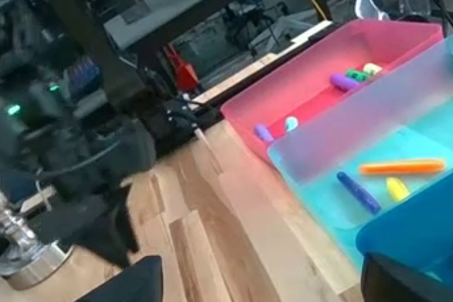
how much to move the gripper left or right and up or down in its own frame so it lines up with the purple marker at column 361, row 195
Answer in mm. 124 mm to the right, 96 mm down
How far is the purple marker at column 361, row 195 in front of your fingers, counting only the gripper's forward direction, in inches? 12.2 in
